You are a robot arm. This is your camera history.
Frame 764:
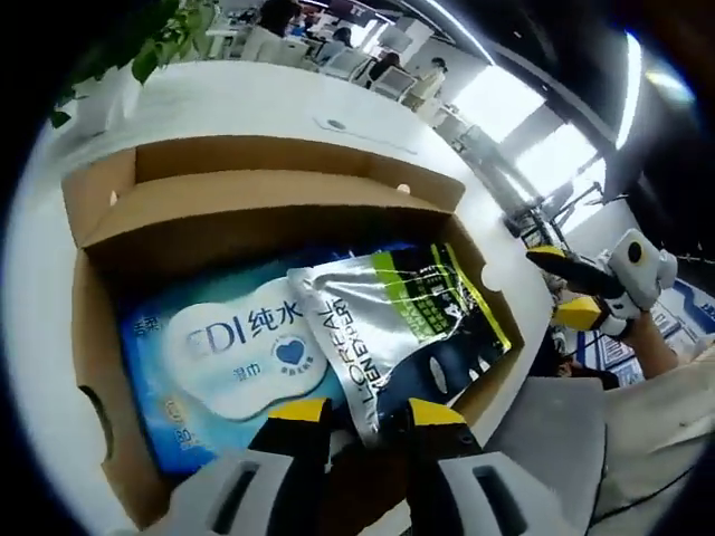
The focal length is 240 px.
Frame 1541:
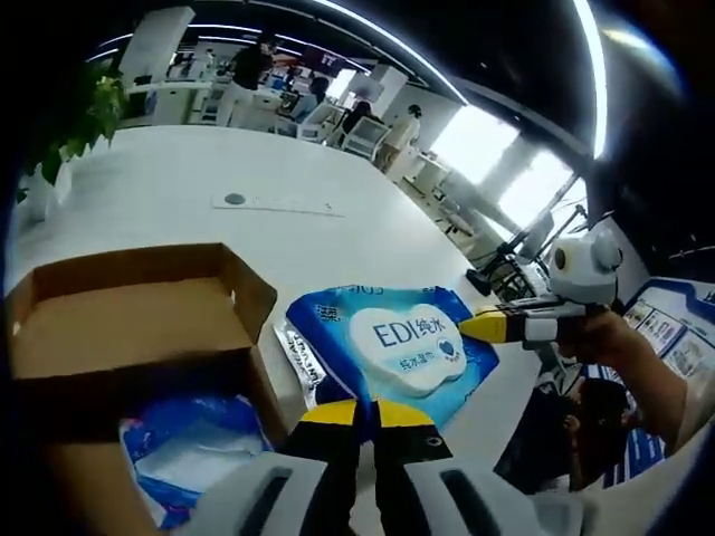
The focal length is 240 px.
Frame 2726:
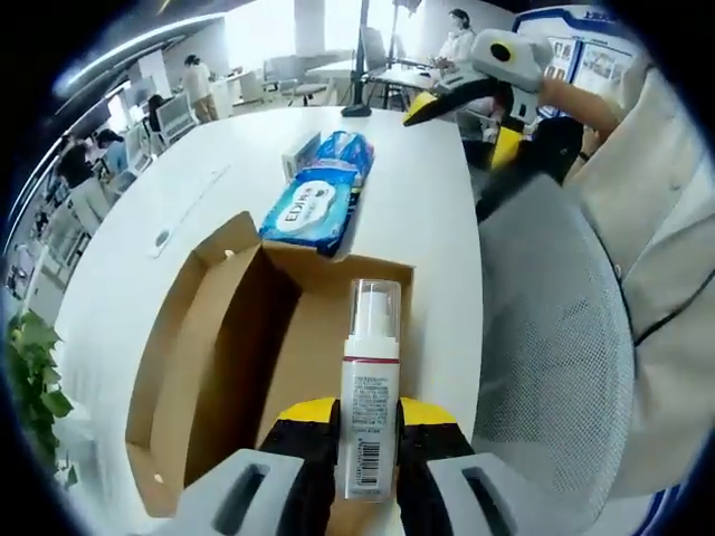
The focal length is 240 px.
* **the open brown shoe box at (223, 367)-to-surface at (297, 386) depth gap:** 2.3 inches
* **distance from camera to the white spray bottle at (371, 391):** 4.0 inches
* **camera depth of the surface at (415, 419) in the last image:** 3.3 inches
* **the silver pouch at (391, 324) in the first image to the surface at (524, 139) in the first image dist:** 190.6 inches
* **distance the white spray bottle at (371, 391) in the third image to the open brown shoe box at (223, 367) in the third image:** 6.0 inches
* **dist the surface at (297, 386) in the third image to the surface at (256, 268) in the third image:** 5.2 inches
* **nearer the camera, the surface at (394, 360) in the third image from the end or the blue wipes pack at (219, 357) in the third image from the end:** the blue wipes pack at (219, 357) in the third image from the end
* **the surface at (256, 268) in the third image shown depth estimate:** 8.4 inches
